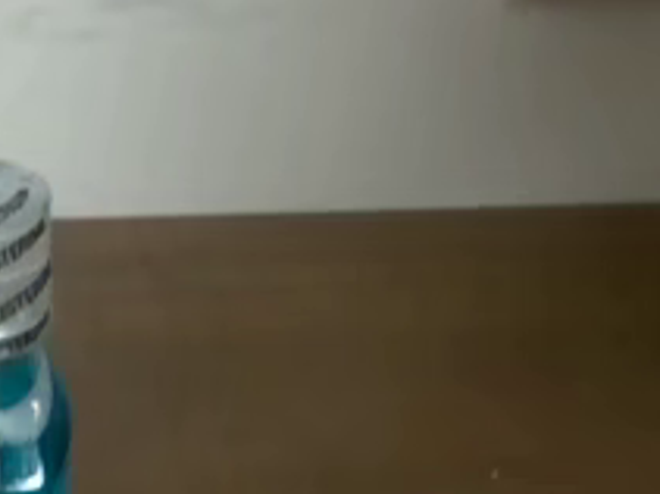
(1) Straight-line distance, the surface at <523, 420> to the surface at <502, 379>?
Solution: about 3.4 cm
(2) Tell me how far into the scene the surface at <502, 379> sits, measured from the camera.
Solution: about 50.9 cm
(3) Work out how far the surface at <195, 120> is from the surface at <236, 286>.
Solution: about 12.3 cm
